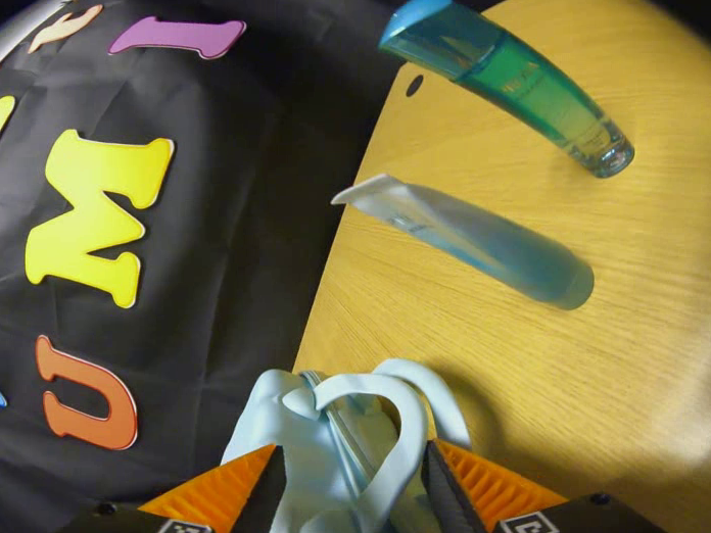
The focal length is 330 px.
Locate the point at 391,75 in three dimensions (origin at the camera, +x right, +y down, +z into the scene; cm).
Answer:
(6.9, -43.3, 53.2)

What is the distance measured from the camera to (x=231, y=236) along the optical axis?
1.731ft

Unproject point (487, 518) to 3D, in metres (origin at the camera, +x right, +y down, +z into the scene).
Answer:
(0.040, 0.081, 0.061)

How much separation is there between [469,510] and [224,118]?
0.628 m

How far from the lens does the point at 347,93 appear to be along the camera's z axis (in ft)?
1.731

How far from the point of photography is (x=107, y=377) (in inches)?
19.70

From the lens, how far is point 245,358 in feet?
1.873

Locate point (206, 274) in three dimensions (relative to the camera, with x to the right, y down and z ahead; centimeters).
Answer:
(-26.0, 0.9, 52.6)

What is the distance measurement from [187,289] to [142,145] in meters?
0.319

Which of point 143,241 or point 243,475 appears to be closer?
point 243,475

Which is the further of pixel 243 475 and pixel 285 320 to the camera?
pixel 285 320

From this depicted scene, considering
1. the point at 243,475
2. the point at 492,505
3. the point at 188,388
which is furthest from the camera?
the point at 188,388

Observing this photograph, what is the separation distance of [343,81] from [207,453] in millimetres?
943

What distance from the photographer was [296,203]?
55.1 centimetres

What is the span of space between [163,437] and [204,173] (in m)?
0.646

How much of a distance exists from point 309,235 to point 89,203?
1.440 ft

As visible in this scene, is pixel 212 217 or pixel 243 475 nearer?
pixel 243 475

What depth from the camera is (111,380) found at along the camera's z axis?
1.651ft

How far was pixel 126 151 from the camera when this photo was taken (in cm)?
44.7

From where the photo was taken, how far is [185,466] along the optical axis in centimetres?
56.7

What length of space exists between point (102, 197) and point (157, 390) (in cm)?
45.1

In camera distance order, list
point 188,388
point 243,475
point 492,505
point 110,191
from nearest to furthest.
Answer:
point 492,505 → point 243,475 → point 110,191 → point 188,388

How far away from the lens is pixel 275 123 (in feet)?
1.675
